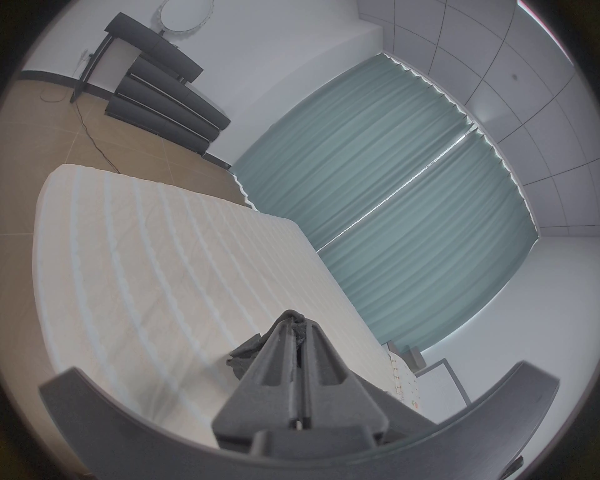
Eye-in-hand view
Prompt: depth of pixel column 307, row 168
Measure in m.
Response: 1.74

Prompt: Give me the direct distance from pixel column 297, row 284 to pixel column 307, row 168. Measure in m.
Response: 1.45

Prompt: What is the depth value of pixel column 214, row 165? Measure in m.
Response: 1.82

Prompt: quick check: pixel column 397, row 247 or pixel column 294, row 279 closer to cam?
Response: pixel column 294, row 279

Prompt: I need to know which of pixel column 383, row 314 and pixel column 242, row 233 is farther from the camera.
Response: pixel column 383, row 314

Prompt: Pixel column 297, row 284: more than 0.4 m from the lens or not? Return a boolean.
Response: True

